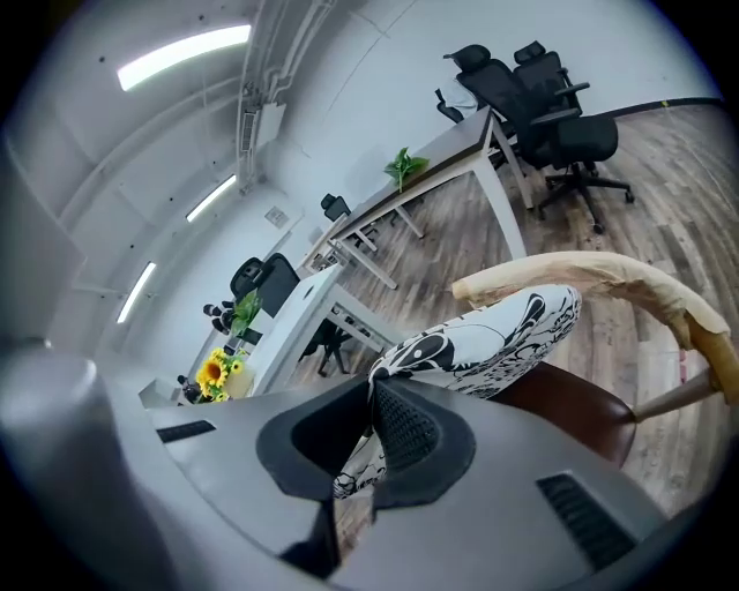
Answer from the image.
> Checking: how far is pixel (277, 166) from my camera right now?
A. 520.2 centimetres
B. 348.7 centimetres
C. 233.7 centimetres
B
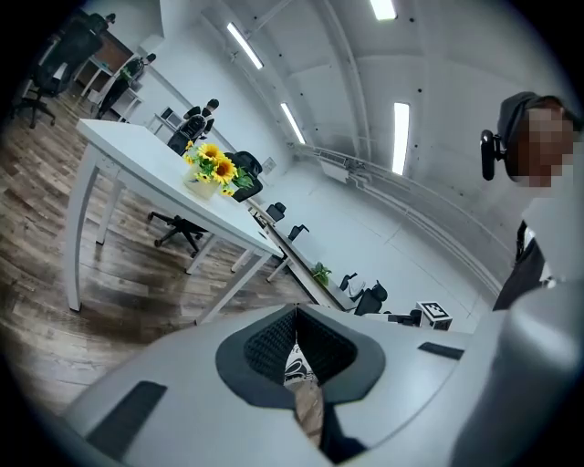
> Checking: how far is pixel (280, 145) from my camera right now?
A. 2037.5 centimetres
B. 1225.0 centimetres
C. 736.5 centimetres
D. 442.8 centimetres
D
